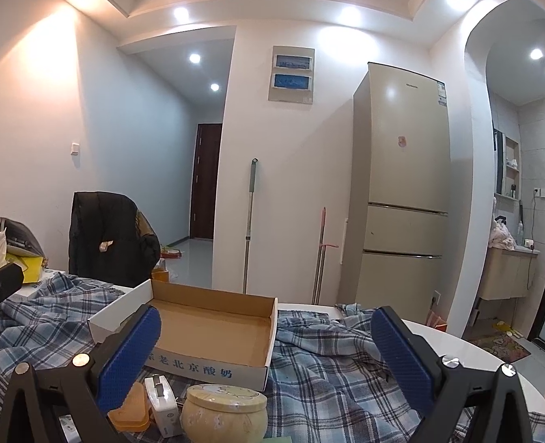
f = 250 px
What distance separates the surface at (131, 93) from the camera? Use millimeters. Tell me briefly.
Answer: The distance between the lens and the surface at (131, 93) is 2186 millimeters.
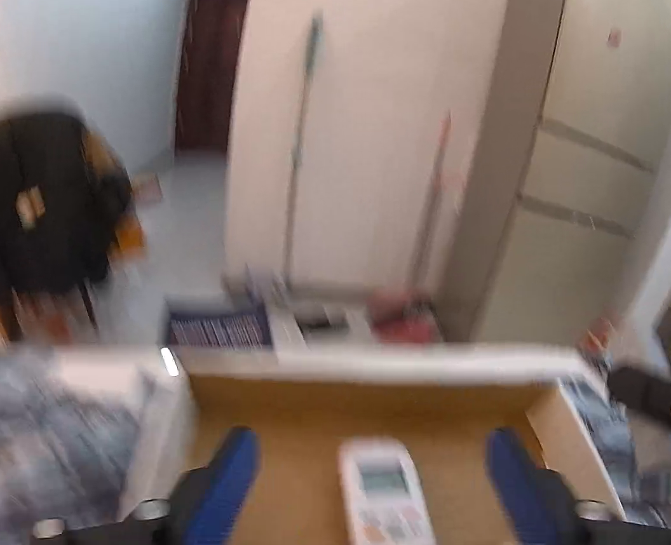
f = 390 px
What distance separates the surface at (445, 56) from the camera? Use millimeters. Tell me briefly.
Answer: The distance between the lens and the surface at (445, 56) is 1282 millimeters.
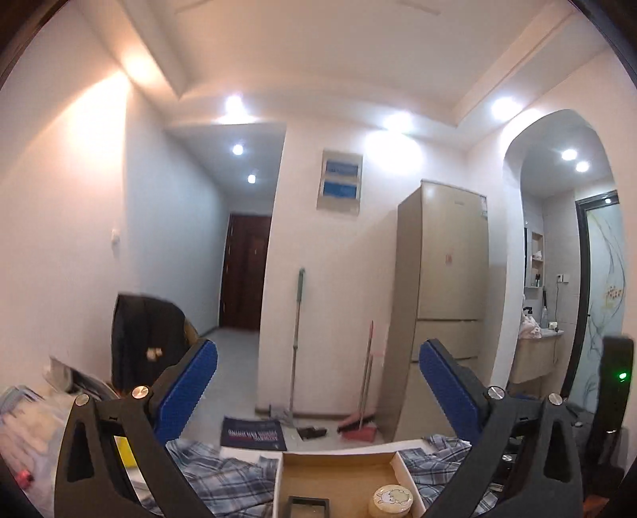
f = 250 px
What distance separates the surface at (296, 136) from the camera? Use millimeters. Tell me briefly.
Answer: The distance between the lens and the surface at (296, 136) is 1797 millimeters.
